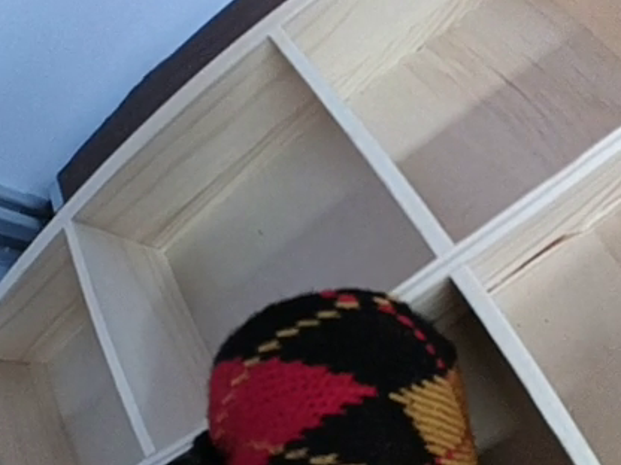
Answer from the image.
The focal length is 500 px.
1. In this picture, how far from the camera is pixel (9, 306)? Roughly is fine.
17 centimetres
2. In this picture, how far from the camera is pixel (421, 359)? Roughly is fine.
9 centimetres
3. In this picture, how far from the camera is pixel (484, 130)? Roughly is fine.
15 centimetres
4. In this picture, how far from the camera is pixel (463, 446)? Roughly is fine.
9 centimetres
5. In this picture, how far from the camera is pixel (60, 61)? Roughly is fine.
21 centimetres
6. In this picture, how far from the camera is pixel (378, 213)? Roughly is fine.
15 centimetres
7. Pixel (257, 342) is how far from the camera? Roughly is fine.
8 centimetres
